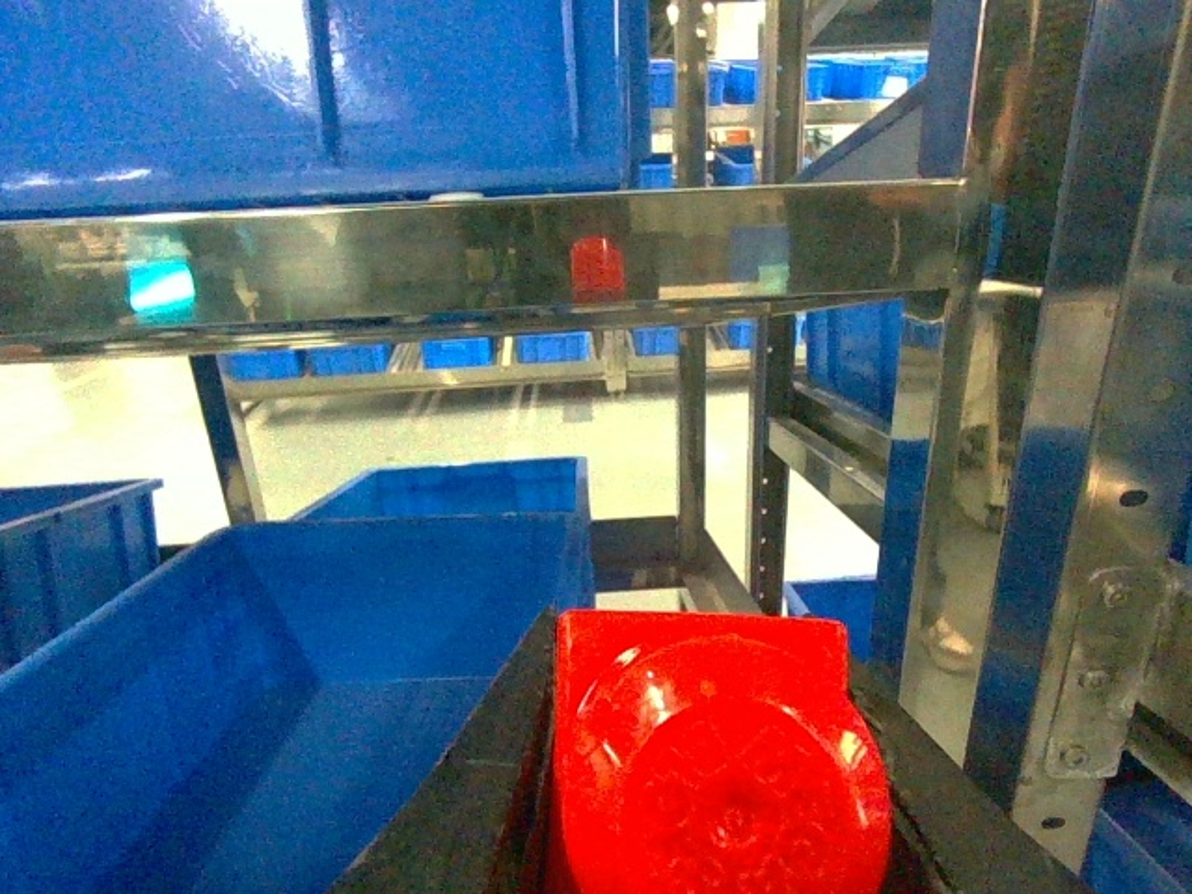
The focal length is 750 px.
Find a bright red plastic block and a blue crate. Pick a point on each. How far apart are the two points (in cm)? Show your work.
Bright red plastic block: pixel (717, 762), depth ≈ 6.6 cm
Blue crate: pixel (77, 541), depth ≈ 93.6 cm
Offset in the image plane ≈ 68.5 cm
Depth offset = 93.6 - 6.6 = 87.0 cm
Straight-line distance = √(offset in the image plane² + depth offset²) = √(68.5² + 87.0²) = 110.7 cm
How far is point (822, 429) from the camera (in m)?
0.941
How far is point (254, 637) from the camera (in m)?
0.677
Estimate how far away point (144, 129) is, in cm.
30.1
